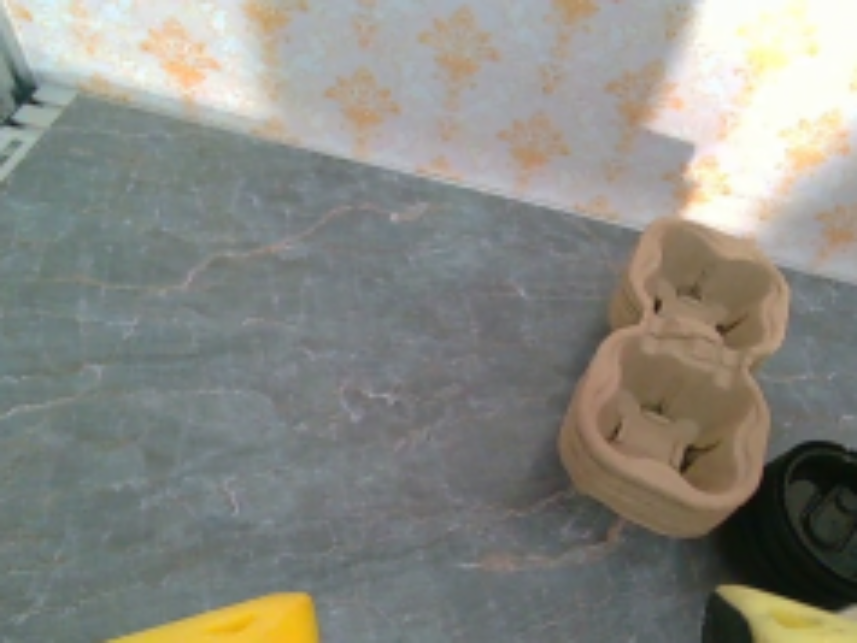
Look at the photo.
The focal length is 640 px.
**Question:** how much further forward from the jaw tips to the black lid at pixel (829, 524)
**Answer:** 226 millimeters.

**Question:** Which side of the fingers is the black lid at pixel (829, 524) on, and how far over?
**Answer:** 186 millimeters right.

